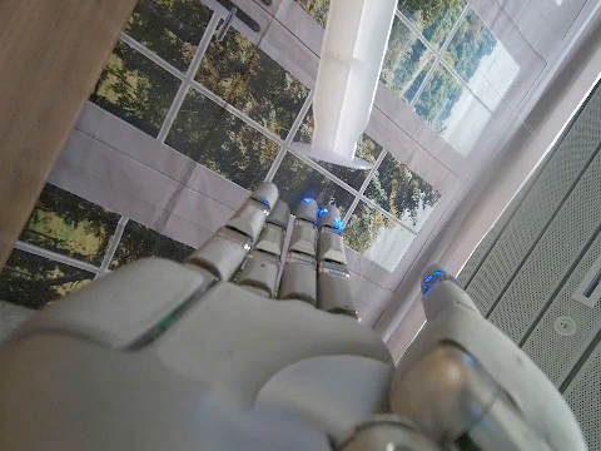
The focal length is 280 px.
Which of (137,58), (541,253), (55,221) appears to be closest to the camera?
(137,58)

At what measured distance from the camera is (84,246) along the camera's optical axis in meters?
0.599

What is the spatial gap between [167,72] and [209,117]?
0.088 meters

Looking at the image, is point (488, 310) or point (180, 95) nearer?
point (180, 95)

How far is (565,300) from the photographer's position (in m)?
0.968

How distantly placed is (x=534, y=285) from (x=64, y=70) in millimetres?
1555

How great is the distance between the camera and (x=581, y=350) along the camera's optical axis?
0.863 m

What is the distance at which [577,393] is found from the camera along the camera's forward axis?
2.693 feet

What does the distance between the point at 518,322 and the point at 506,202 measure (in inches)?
28.45

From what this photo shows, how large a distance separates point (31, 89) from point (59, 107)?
0.220 ft

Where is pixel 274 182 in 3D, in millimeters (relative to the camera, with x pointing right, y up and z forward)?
(-48, 83, 611)

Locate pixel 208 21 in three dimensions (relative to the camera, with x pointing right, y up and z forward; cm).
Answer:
(-15.1, 32.1, 52.4)

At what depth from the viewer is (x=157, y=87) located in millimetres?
542

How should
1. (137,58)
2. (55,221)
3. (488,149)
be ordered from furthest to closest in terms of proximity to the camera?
(488,149), (55,221), (137,58)

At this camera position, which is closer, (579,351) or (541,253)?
(579,351)

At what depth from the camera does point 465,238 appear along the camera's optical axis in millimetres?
688

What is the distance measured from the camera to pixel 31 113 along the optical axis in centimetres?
42.9

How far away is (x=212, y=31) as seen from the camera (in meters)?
0.529

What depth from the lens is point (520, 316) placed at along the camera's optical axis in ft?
3.544

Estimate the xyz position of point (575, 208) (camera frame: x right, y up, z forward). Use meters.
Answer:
(1.241, 0.073, 1.083)

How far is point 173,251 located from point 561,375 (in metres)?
1.326

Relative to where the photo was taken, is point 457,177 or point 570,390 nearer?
point 457,177
